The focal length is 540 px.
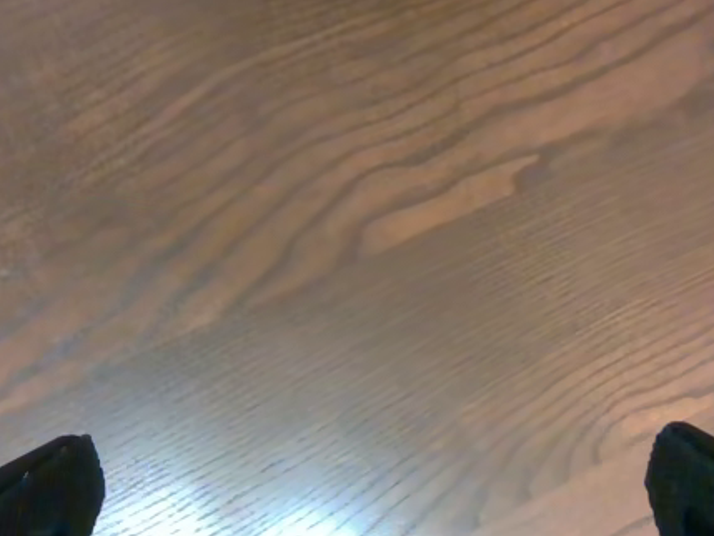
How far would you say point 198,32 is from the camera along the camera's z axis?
285 millimetres

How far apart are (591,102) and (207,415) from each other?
288 mm

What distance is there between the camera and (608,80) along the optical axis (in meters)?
0.327

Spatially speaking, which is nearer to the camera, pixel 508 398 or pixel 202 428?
pixel 202 428

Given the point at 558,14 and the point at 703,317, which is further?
the point at 703,317

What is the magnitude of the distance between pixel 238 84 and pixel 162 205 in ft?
0.251

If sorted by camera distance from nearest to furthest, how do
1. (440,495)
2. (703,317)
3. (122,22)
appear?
(122,22) < (440,495) < (703,317)

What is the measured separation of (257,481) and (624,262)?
0.256 metres

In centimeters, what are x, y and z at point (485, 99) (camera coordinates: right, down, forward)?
(7.4, -9.7, 31.3)

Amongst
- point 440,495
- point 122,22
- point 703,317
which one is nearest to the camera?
point 122,22

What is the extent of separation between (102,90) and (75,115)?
0.019 meters

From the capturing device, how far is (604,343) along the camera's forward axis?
33.4cm

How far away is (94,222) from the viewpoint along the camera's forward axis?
0.916 feet

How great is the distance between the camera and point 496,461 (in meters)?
0.324

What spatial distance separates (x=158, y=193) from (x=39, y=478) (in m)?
0.224

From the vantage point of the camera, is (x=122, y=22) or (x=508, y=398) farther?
(x=508, y=398)

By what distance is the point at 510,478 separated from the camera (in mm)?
326

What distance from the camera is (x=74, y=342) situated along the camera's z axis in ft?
0.918

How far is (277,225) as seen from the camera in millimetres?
296

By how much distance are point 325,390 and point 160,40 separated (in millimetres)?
206

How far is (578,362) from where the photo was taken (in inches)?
13.02

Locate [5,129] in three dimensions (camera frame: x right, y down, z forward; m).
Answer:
(-0.176, -0.070, 0.270)

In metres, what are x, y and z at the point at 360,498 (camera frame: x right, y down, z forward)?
(0.002, 0.134, 0.310)
